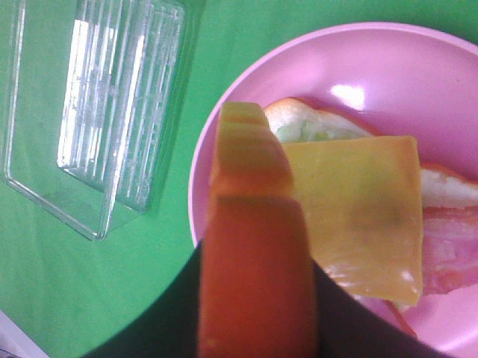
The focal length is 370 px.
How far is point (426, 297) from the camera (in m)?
0.21
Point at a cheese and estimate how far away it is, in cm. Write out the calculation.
Pixel: (357, 189)
Edge pixels: (350, 139), (362, 294)
Span in pixels = √((362 - 350)² + (294 - 139)²) = 155 px
True span ≈ 7.9 cm
Distance = focal length × true span / span in pixels = 370 × 7.9 / 155 = 18.9 cm
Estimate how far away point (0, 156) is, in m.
0.33
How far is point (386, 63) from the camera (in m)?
0.20
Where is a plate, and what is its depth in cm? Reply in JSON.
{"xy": [404, 78], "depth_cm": 20.0}
